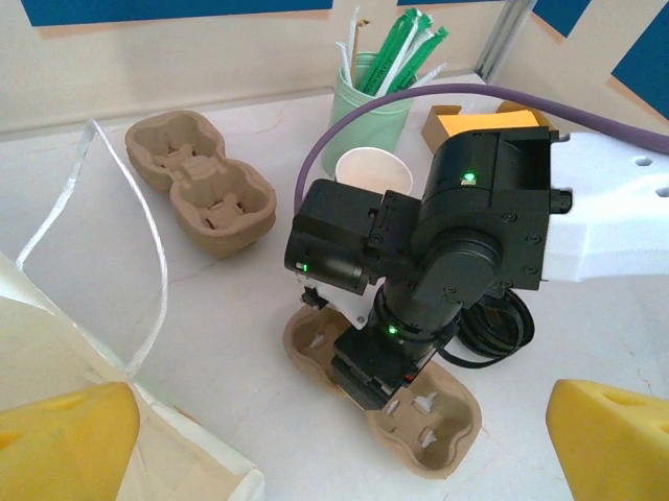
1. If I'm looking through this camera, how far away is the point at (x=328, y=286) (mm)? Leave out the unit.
348
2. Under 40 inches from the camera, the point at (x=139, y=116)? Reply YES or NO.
YES
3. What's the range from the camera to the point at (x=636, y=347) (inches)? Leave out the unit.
21.2
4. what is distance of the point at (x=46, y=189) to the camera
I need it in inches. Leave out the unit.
20.7
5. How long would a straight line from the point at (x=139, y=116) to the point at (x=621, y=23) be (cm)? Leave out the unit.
79.5
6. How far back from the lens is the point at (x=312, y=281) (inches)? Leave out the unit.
14.0
